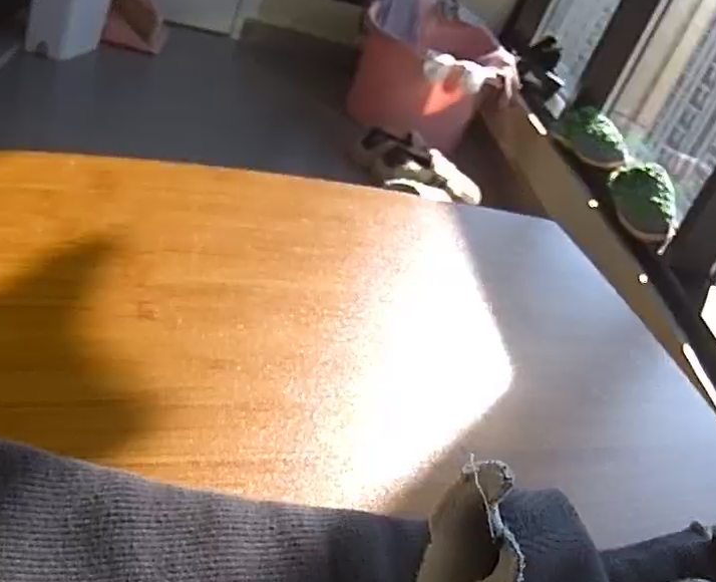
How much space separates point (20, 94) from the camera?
159.6 cm

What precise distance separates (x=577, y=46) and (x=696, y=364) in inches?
51.71

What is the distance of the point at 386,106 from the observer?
1.94 m

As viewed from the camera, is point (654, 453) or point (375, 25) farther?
point (375, 25)

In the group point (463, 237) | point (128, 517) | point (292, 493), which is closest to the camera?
point (128, 517)

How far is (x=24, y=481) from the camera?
0.529 feet

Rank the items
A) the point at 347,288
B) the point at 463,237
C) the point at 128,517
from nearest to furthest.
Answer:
the point at 128,517 → the point at 347,288 → the point at 463,237

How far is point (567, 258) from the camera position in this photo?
1.322 ft

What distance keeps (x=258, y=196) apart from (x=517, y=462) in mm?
168

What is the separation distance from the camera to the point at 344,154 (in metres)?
1.84

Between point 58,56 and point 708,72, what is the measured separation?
5.185ft

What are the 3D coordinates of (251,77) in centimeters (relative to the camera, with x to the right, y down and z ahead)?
(-31.0, -62.1, 209.7)

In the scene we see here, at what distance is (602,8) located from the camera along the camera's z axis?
203.8 centimetres

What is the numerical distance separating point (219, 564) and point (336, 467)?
59mm

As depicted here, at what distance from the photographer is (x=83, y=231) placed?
27.3cm

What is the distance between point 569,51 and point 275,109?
89.8 cm

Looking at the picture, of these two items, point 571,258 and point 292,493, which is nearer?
point 292,493

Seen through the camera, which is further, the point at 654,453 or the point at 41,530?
the point at 654,453

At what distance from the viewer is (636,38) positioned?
173.7cm

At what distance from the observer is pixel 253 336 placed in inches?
10.03

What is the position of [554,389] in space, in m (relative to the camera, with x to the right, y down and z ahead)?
(0.078, 0.038, 0.291)

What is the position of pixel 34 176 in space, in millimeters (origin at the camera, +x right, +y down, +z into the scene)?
(-135, -53, 294)

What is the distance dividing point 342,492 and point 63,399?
0.279 ft
